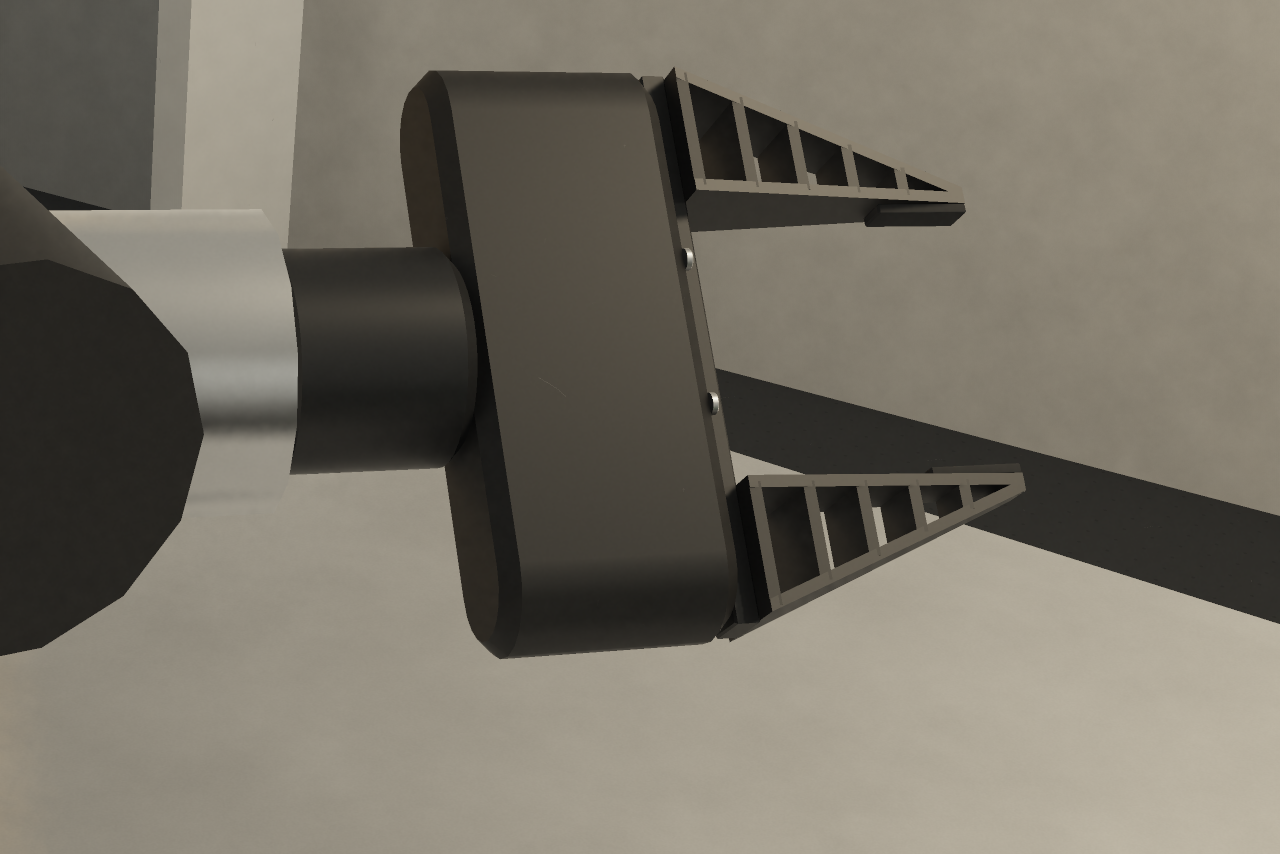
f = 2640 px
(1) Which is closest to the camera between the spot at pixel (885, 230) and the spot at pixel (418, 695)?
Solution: The spot at pixel (418, 695)
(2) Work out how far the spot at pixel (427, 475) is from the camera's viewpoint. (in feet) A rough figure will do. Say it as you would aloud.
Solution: Three feet
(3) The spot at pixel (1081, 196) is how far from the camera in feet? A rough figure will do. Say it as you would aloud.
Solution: Eight feet
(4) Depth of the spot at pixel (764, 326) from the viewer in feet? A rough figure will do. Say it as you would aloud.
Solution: Nine feet
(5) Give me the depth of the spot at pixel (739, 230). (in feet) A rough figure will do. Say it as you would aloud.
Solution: Nine feet
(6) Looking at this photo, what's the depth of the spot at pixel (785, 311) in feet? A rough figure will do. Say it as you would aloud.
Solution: Nine feet
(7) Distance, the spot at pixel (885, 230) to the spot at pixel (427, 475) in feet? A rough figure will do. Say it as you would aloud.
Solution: Five feet
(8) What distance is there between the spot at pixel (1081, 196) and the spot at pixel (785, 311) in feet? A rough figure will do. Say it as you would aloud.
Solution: One foot
